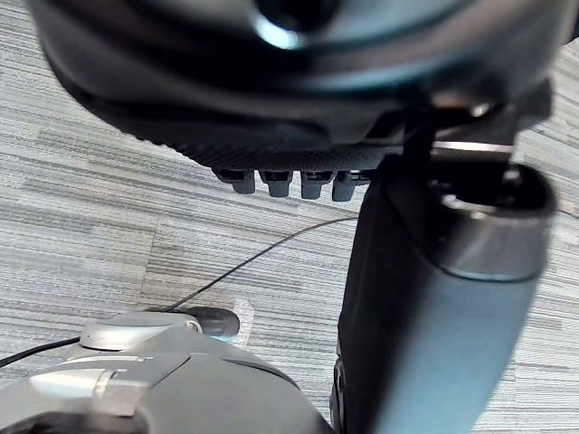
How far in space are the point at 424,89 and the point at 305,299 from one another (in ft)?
1.98

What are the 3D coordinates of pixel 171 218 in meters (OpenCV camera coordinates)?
(-0.269, -0.026, 0.562)

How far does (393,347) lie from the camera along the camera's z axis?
0.05 meters

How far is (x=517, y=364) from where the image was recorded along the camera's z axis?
750mm

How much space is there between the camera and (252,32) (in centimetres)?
3.7

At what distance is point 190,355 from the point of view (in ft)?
0.29

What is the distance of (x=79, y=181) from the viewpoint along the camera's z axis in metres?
0.53

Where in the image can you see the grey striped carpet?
[109,208]

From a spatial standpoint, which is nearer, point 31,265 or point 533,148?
point 31,265

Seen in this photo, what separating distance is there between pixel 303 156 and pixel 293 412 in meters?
0.07

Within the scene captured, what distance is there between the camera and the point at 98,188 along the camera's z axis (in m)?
0.54

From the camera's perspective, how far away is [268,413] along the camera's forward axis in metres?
0.08

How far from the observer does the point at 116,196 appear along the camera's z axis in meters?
0.54

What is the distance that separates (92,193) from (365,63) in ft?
2.13

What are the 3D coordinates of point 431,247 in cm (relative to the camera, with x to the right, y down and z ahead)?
(1.9, 0.2, 3.9)

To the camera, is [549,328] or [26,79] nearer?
[26,79]

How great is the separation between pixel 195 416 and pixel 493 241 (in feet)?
0.21

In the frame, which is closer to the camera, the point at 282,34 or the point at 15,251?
the point at 282,34
